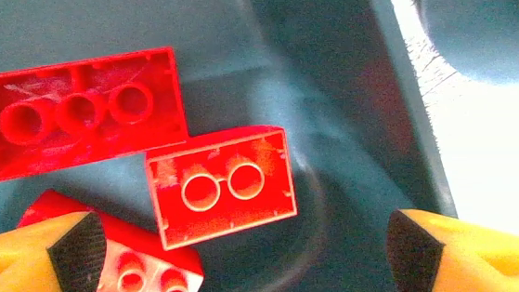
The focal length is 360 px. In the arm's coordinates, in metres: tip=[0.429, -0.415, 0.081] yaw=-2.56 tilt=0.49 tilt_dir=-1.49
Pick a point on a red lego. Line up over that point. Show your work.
Red lego: pixel (219, 183)
Going straight down, the gripper lands at: (223, 195)
Offset right in the image ≈ -0.001 m
Offset up in the image ≈ 0.003 m
Image right, in the arm's axes = (cos(yaw), sin(yaw)) = (cos(-2.56), sin(-2.56)) = (-0.836, -0.549)
Image up, in the arm's axes = (-sin(yaw), cos(yaw)) = (0.549, -0.836)
Move = offset right × image right + offset up × image up = -0.001 × (-0.836, -0.549) + 0.003 × (0.549, -0.836) = (0.002, -0.002) m
Target = tip + move = (0.429, -0.415) + (0.002, -0.002) = (0.431, -0.417) m
Length of the move = √(0.002² + (-0.002)²) = 0.003 m
Lined up before moving (within 0.02 m)? 0.003 < 0.02, so yes
